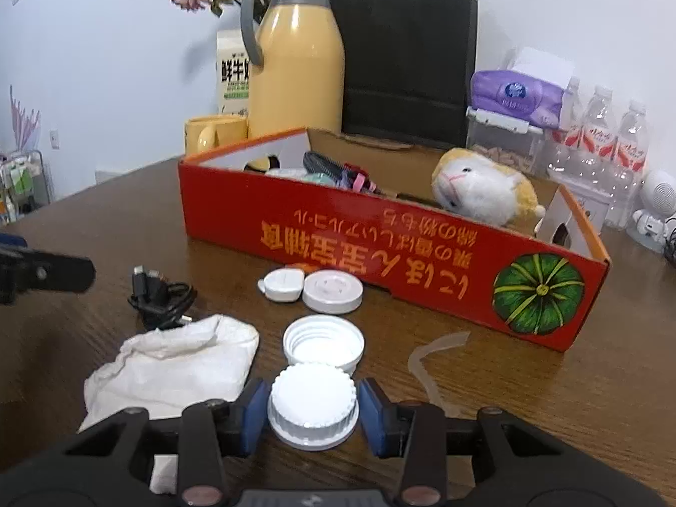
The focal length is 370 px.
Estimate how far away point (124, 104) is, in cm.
94.0
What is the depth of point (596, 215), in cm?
40.6
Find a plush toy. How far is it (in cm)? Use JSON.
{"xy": [483, 193], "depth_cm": 23.3}
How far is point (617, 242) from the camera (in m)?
0.41
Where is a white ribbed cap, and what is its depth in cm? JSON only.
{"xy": [312, 403], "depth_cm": 13.2}
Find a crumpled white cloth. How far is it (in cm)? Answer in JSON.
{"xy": [177, 368], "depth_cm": 17.6}
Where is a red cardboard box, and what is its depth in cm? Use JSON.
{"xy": [363, 248], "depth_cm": 24.1}
